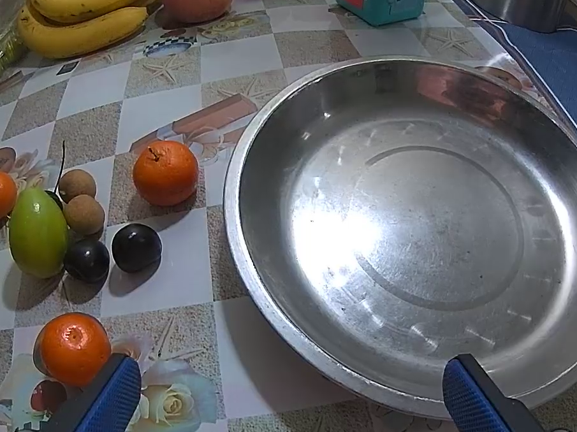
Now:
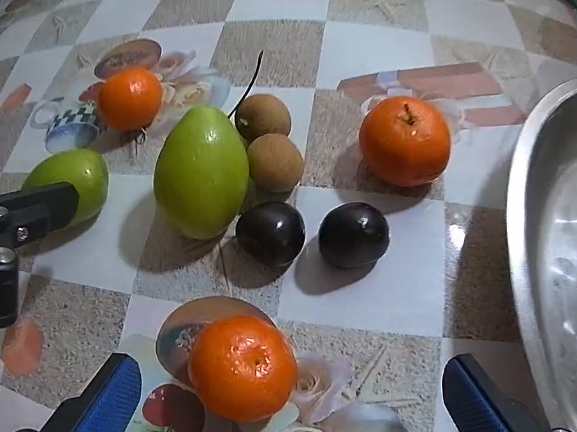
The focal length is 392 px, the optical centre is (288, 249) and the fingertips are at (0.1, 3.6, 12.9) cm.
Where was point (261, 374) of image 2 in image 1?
[80, 346]
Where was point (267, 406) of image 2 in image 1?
[87, 366]
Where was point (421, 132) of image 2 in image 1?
[164, 163]
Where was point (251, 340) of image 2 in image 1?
[72, 326]
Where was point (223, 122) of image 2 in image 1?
[44, 195]
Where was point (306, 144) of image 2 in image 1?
[110, 197]
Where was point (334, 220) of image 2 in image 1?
[117, 240]
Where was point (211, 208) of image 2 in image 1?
[44, 254]
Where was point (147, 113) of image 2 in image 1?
[7, 203]
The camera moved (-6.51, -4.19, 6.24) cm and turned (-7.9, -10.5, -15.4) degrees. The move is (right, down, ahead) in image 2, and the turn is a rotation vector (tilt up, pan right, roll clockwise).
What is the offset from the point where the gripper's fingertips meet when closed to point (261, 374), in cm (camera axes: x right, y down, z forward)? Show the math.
Same point in image 1: (80, 346)
Lens distortion: large, but it has little effect on this depth
With the camera's turn undone = (80, 346) rotated by (7.9, 10.5, 15.4) degrees = (157, 242)
Shift in y = 242 - 374 = -132 px
Pixels from centre = 242 - 249 = -7 px
Depth = (focal length * move down - pixels from centre * move ahead) / shift = (392 * (-4.19) - (-7) * 6.24) / (-132) = (-1642.48 - (-43.68)) / (-132) = -1598.8 / (-132) = 12.1 cm
Right of the camera ~ -0.9 cm
Down from the camera ~ 4.0 cm
Offset = (right, down, depth) - fingertips = (-0.9, 4.0, 12.1) - (0.1, 3.6, 12.9) = (-1.0, 0.4, -0.8) cm
Between the fingers? yes
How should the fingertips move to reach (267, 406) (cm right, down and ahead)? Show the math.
Same point in image 1: (87, 366)
Lens distortion: large, but it has little effect on this depth
With the camera's turn undone = (87, 366) rotated by (7.9, 10.5, 15.4) degrees = (159, 261)
Shift in y = 261 - 406 = -145 px
Pixels from centre = 261 - 249 = 12 px
Depth = (focal length * move down - pixels from centre * move ahead) / shift = (392 * (-4.19) - 12 * 6.24) / (-145) = (-1642.48 - 74.88) / (-145) = -1717.36 / (-145) = 11.8 cm
Right of the camera ~ -0.7 cm
Down from the camera ~ 5.0 cm
Offset = (right, down, depth) - fingertips = (-0.7, 5.0, 11.8) - (0.1, 3.6, 12.9) = (-0.8, 1.4, -1.1) cm
Between the fingers? maybe
